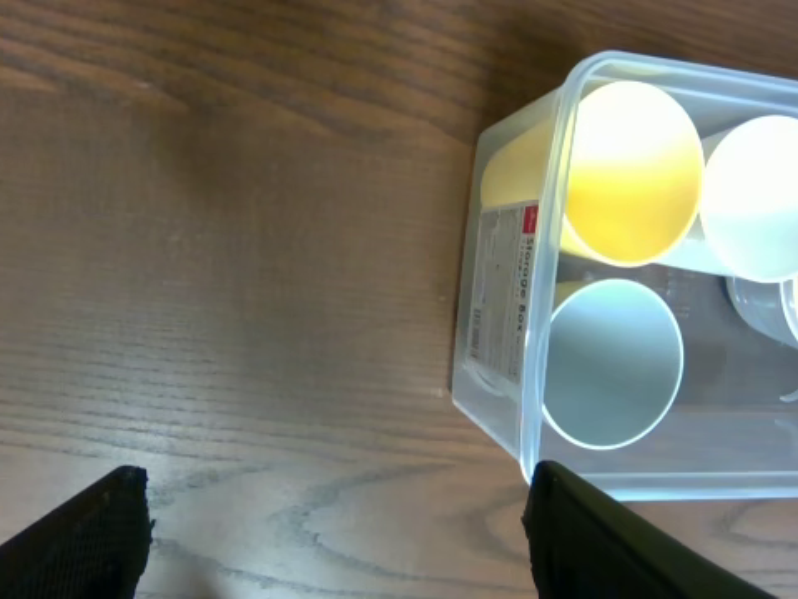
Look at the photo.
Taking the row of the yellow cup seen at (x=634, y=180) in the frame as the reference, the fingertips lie below it.
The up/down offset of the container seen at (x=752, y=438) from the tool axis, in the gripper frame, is 6.5 inches down.
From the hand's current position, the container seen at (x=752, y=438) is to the right.
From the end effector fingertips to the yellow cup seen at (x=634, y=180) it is 8.9 inches.
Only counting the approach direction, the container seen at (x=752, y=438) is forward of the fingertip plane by 8.5 inches.
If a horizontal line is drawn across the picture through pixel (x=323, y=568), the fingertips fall above it.
